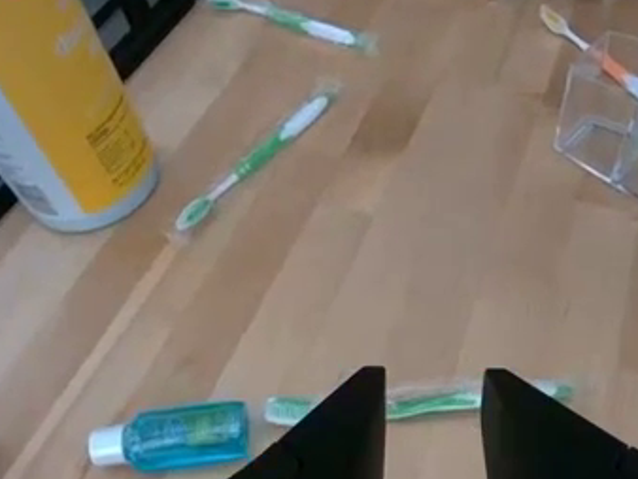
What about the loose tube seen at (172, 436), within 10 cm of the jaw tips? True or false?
false

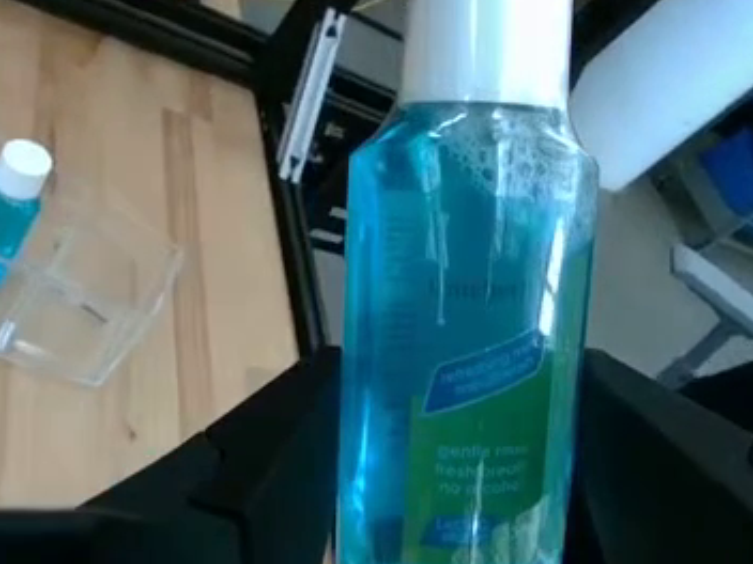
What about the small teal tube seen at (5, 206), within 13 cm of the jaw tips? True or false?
false

